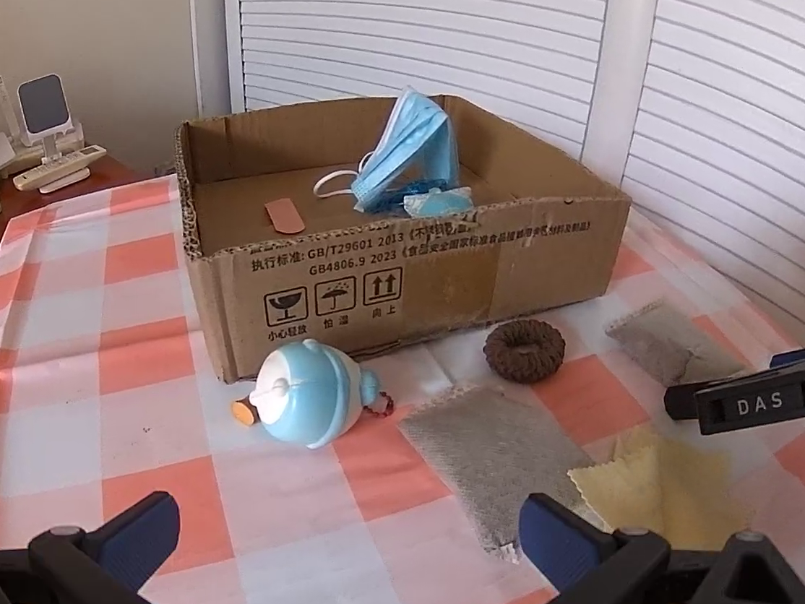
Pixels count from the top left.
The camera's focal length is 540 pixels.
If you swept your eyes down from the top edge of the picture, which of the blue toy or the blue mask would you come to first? the blue mask
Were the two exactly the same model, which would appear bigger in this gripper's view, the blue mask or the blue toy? the blue toy
